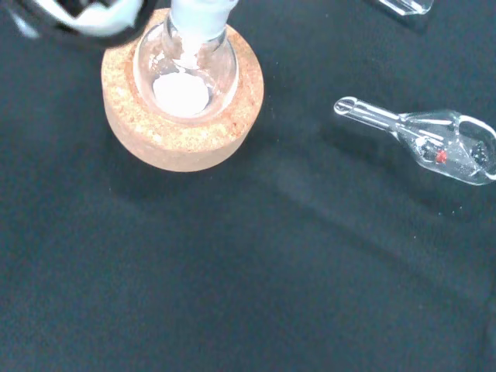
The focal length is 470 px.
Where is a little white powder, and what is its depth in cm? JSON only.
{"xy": [184, 90], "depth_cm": 22.4}
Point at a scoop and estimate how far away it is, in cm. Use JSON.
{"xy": [427, 140], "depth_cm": 27.1}
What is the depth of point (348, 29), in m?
0.30
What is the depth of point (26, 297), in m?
0.21
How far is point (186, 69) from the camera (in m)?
0.21
